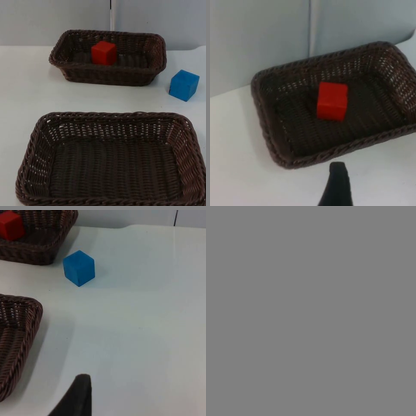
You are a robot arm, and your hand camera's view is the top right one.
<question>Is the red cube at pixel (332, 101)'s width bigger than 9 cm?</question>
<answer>No</answer>
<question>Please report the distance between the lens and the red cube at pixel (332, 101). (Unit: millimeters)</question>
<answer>445</answer>
